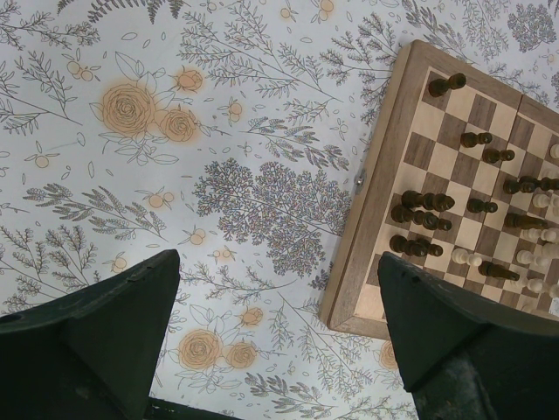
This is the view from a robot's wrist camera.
The position of the board at pixel (420, 129), relative to the pale pawn at pixel (460, 255) in the camera's left/right, up/down and forward/back directions, is 54 mm left, 127 mm up and 28 mm back.
The side of the image the board at pixel (420, 129) must move toward to reach the floral cloth at pixel (201, 129) is the left.
Vertical direction of the pale pawn from the floral cloth at pixel (201, 129) in the frame: down
